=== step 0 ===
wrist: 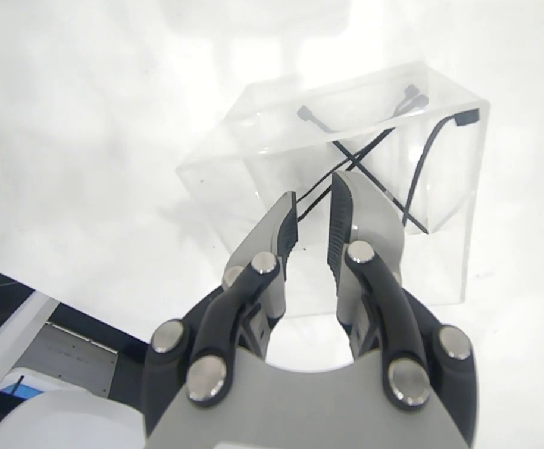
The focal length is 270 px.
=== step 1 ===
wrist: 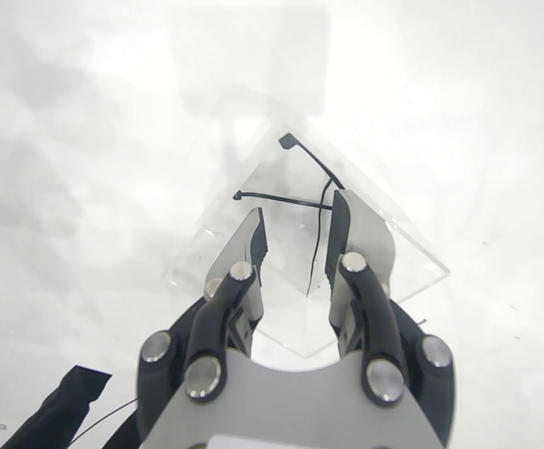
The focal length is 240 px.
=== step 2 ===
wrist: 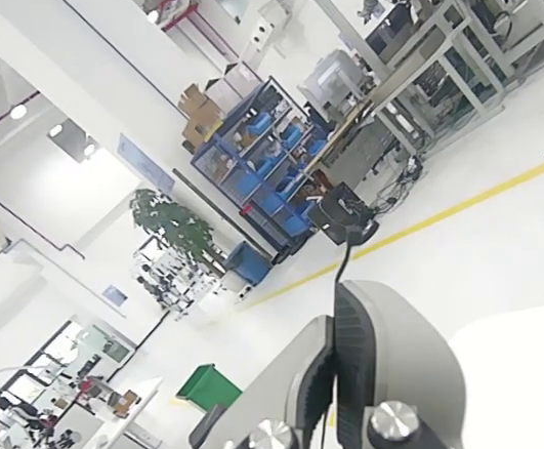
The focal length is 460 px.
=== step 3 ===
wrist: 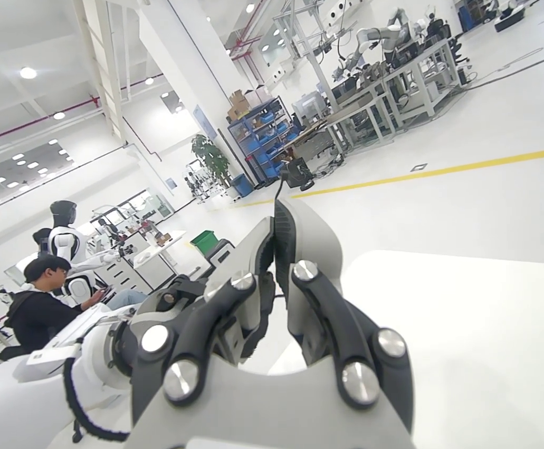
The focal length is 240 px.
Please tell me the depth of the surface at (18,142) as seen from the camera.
roughly 520.8 cm
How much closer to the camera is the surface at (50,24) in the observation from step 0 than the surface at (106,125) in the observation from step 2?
470.5 cm
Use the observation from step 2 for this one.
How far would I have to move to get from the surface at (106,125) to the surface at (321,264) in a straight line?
roughly 246.7 cm
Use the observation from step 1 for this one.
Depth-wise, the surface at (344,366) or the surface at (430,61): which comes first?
the surface at (344,366)
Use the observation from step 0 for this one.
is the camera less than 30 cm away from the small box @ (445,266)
yes
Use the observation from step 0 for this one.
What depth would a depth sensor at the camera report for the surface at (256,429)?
roughly 5.9 cm
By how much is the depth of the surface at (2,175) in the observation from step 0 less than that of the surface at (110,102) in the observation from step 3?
553.4 cm
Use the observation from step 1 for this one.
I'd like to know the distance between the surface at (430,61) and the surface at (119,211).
roughly 18.2 cm
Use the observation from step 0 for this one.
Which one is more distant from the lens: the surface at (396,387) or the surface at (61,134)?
the surface at (61,134)
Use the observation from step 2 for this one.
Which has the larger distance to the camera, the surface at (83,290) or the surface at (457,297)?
the surface at (83,290)
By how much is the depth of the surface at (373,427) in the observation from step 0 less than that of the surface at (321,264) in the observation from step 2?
390.9 cm
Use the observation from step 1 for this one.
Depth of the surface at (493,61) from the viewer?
roughly 8.5 cm
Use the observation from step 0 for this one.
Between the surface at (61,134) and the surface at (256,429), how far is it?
roughly 15.2 cm
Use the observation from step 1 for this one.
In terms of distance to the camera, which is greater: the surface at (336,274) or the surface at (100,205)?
the surface at (100,205)
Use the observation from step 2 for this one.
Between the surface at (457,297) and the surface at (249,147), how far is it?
roughly 308.2 cm
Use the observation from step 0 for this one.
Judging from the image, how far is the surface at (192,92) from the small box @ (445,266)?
roughly 17.1 cm
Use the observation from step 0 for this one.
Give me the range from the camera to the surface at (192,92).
roughly 11.2 cm
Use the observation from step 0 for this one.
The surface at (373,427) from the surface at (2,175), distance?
roughly 20.8 cm
